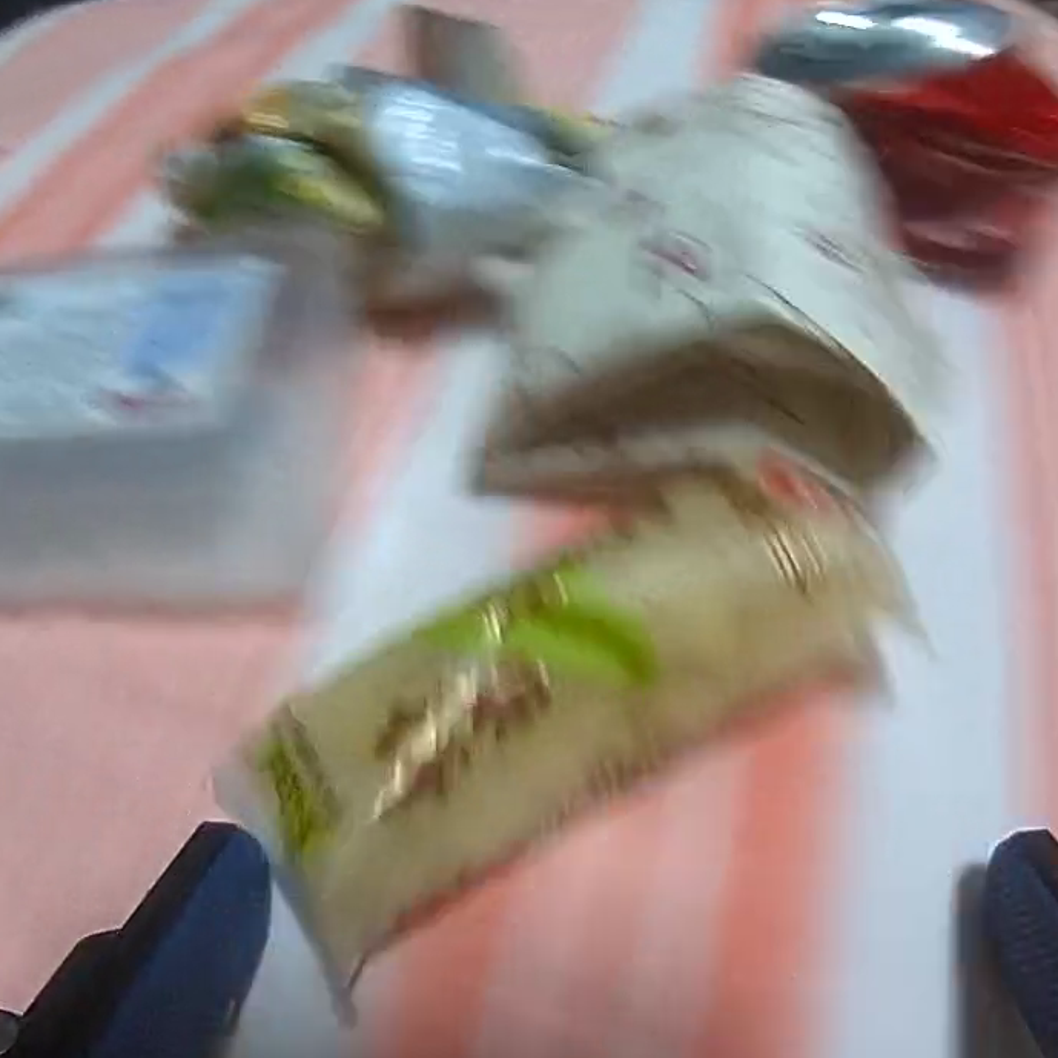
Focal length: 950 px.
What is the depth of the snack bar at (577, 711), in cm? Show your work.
Actual size ~ 3.1 cm
Endpoints: (499, 581), (626, 793)
Size in pixels = sqrt((626 - 499)**2 + (793 - 581)**2) = 247 px
Distance from the camera = focal length * actual size / size in pixels = 950 * 3.1 / 247 = 11.9 cm
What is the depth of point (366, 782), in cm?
10.4
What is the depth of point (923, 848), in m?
0.11
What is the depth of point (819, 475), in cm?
13.3
